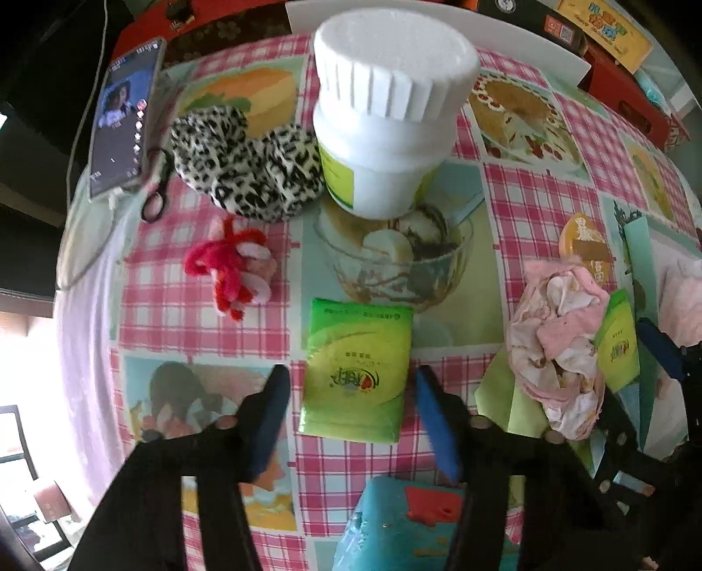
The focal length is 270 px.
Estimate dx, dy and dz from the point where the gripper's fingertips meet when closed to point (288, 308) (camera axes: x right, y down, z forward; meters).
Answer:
(-0.032, -0.032, 0.010)

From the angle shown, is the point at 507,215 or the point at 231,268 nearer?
the point at 231,268

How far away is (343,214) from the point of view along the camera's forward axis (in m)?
0.147

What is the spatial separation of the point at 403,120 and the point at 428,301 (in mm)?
95

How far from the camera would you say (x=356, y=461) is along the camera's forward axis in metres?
0.131

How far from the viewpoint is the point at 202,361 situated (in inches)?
5.31

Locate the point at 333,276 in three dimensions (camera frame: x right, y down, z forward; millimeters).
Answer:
(-9, -14, 142)

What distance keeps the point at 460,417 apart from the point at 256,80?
0.857ft

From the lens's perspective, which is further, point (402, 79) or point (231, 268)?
point (231, 268)

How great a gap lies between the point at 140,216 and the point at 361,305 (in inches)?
6.84

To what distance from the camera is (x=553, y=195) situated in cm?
14.3

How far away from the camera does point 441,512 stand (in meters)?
0.090

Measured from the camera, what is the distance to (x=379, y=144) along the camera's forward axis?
3.03 inches

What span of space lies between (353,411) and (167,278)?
5.28 inches

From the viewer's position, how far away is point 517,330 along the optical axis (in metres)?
0.114

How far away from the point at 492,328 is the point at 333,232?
0.104 metres

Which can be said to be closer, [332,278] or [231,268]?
[231,268]

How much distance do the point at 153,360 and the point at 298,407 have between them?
9.6cm

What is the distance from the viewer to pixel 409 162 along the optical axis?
3.32 inches

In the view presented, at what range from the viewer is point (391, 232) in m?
0.145

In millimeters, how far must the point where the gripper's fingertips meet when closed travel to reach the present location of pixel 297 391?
30

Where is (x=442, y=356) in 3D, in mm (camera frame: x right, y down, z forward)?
(49, 29, 135)

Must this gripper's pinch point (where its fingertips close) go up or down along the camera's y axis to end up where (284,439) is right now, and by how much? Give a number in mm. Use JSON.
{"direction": "down", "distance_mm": 41}

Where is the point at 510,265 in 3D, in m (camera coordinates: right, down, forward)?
(0.096, -0.022, 0.140)

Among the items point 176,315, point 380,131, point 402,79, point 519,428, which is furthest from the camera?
point 176,315

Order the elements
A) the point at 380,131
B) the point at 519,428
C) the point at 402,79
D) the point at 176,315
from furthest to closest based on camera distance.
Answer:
the point at 176,315 → the point at 519,428 → the point at 380,131 → the point at 402,79

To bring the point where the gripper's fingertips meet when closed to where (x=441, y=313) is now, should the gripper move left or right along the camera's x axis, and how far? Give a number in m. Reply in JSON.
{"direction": "right", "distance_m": 0.049}
